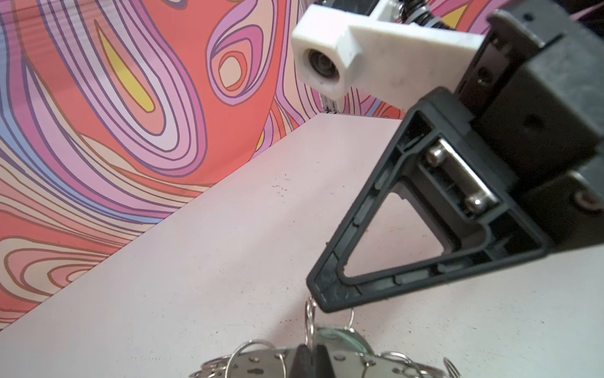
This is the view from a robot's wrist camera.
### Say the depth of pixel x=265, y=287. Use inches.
The camera is 14.2 inches from pixel x=265, y=287.

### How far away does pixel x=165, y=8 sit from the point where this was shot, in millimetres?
It's about 554 millimetres away.

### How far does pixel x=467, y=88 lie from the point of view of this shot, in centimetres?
10.6 centimetres, roughly.

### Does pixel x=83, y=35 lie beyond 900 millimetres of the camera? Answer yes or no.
no

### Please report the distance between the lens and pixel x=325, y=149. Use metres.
I'd say 0.626 metres.

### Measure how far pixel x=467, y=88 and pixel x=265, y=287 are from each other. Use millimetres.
Close to 320 millimetres.

